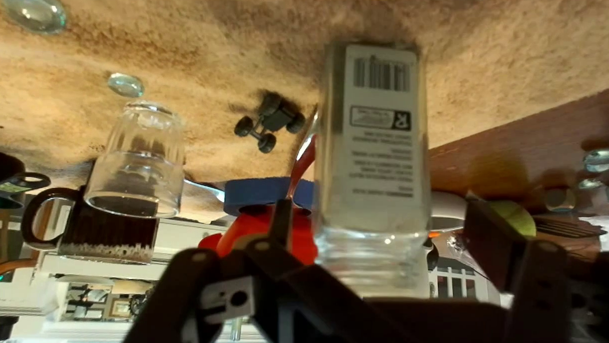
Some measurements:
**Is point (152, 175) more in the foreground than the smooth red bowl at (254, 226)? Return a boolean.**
true

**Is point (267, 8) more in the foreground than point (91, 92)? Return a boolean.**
true

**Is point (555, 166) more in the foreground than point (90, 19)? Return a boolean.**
false

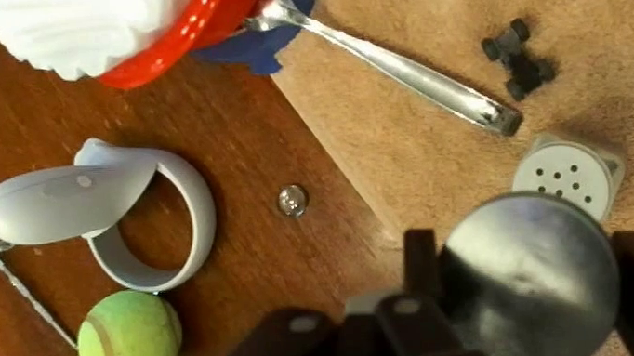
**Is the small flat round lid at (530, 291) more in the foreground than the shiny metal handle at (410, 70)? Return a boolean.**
true

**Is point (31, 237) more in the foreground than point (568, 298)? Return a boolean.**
false

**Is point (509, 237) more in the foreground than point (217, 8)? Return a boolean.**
true

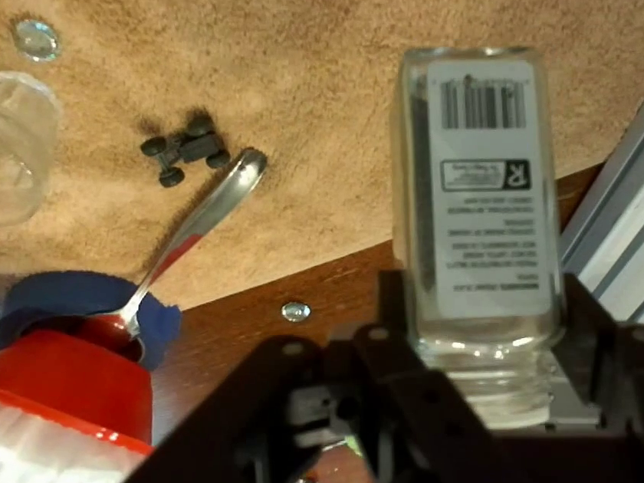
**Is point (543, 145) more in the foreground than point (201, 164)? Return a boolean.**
true

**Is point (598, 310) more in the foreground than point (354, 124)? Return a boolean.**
true

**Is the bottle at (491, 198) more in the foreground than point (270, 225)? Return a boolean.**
true

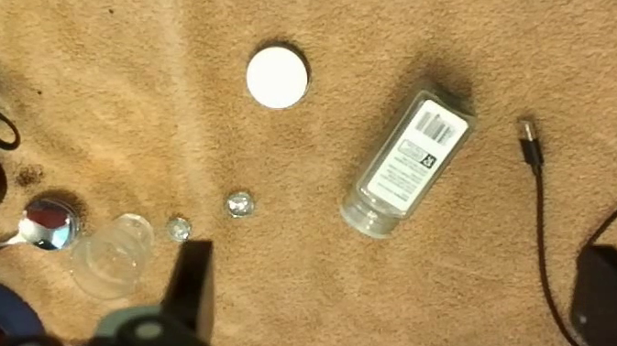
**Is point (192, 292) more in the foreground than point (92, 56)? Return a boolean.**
true

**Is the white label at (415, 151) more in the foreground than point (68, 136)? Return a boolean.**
true

